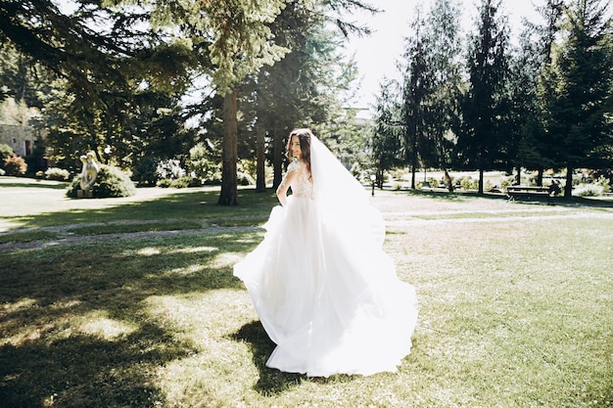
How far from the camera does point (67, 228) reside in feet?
38.3

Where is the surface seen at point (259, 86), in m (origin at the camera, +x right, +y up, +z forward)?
(-2.55, 6.45, 19.80)

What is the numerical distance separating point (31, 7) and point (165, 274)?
5.84 metres

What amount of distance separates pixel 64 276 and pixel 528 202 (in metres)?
23.7

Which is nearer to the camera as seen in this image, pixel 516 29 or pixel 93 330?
pixel 93 330

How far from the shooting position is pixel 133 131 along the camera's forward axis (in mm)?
33312

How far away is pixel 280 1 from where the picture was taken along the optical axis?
22.4 feet

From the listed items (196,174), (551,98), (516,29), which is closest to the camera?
(551,98)

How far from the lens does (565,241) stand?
10305 millimetres

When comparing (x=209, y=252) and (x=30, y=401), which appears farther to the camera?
(x=209, y=252)

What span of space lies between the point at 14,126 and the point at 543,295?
62.4 m

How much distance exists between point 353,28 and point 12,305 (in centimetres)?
1986

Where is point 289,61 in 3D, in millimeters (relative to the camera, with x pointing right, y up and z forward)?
(-930, 7758, 19578)

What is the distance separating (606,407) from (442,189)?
3556 centimetres

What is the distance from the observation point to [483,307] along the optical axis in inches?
213

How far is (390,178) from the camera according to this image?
49500 mm

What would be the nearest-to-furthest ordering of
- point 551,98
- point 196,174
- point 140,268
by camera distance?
point 140,268 < point 551,98 < point 196,174

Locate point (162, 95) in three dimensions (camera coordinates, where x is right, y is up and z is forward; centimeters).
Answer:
(-350, 263, 873)

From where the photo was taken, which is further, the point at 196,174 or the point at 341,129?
the point at 196,174

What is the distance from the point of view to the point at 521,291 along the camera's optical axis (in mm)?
6152

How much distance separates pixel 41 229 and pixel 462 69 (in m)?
34.9

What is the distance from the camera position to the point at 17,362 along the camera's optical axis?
12.3ft

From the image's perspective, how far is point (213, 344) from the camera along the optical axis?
13.9 ft
